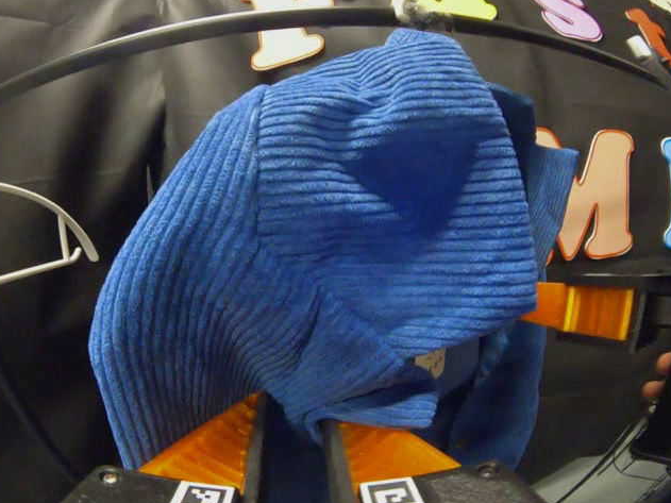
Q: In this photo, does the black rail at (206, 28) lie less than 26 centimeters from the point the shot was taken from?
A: Yes.
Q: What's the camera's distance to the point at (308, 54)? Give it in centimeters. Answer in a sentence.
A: The point at (308, 54) appears at a camera distance of 59.4 centimeters.
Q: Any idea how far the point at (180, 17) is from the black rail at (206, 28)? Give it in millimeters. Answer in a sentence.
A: Between the point at (180, 17) and the black rail at (206, 28), the distance is 800 millimeters.
